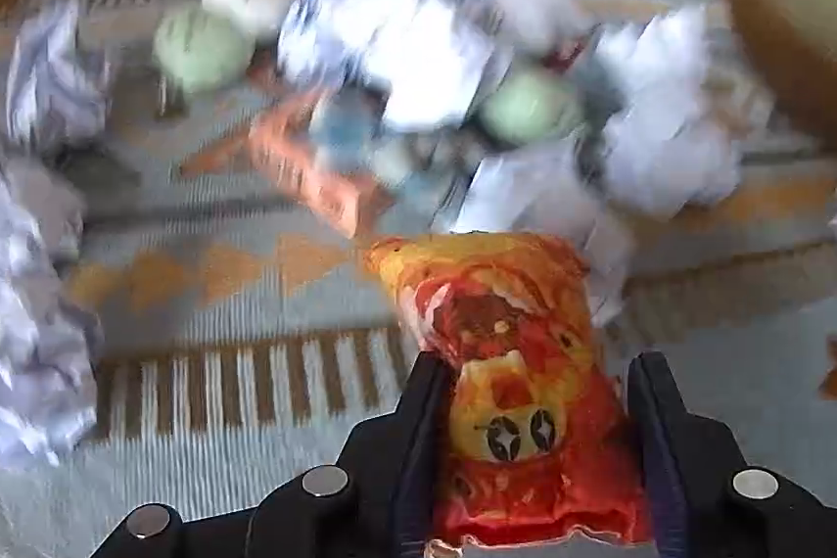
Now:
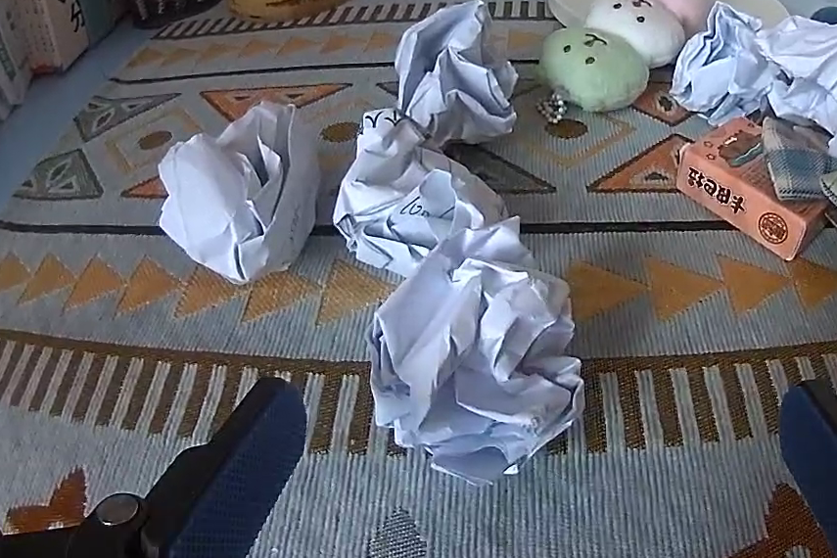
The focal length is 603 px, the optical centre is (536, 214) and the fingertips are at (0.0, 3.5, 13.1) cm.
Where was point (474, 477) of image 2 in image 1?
[36, 467]
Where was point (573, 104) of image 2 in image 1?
[175, 89]
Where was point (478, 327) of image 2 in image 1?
out of view
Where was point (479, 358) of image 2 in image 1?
out of view
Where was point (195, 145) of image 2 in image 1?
out of view
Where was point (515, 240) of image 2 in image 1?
[24, 251]
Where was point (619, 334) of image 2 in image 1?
[164, 323]
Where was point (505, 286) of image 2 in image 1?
[2, 298]
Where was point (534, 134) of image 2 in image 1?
[140, 124]
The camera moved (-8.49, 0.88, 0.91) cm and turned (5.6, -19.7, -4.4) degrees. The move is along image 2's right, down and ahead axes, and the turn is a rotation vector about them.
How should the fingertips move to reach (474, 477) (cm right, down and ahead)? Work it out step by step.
Same point in image 1: (36, 467)
Lens distortion: too large to triangulate
Depth by eye: about 13.4 cm
Right of the camera: about -1.5 cm
Down from the camera: about 6.3 cm
Offset = (right, down, depth) - fingertips = (-1.5, 6.3, 13.4) - (0.0, 3.5, 13.1) = (-1.5, 2.8, 0.3) cm
Between the fingers? no
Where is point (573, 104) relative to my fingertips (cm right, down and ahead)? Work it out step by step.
Same point in image 1: (175, 89)
Lens distortion: too large to triangulate
Depth by eye: about 28.2 cm
Right of the camera = (x - centre x) * depth / focal length = (573 - 536) * 28.2 / 603 = 1.7 cm
Down from the camera = (y - centre y) * depth / focal length = (104 - 214) * 28.2 / 603 = -5.1 cm
Offset = (right, down, depth) - fingertips = (1.7, -5.1, 28.2) - (0.0, 3.5, 13.1) = (1.7, -8.6, 15.1) cm
Between the fingers? no
